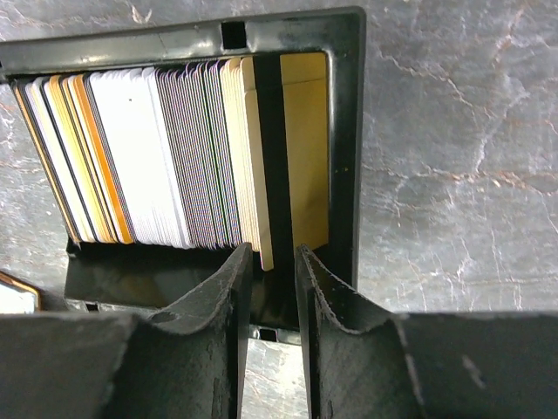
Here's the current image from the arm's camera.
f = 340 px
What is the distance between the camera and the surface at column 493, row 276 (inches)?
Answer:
7.5 inches
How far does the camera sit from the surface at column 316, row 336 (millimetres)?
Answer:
81 millimetres
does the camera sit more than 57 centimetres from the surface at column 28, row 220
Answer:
No
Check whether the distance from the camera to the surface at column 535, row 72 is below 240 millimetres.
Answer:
Yes
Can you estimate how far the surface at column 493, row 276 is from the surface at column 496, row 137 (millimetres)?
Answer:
80 millimetres
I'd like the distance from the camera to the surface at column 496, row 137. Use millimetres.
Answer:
159 millimetres
